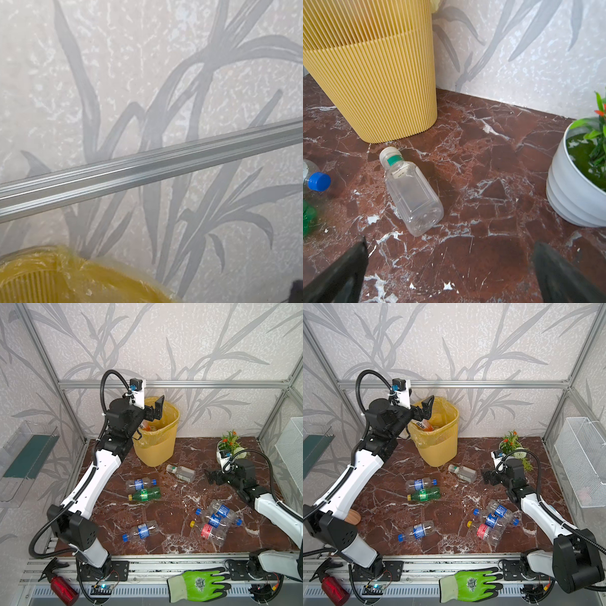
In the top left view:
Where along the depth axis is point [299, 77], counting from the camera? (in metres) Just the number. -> 0.576
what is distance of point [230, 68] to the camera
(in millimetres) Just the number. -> 495
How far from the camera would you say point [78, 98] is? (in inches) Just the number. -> 15.5
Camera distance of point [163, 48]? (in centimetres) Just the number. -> 42.8
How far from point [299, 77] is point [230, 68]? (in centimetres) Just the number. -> 15.7
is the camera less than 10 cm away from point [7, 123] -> No
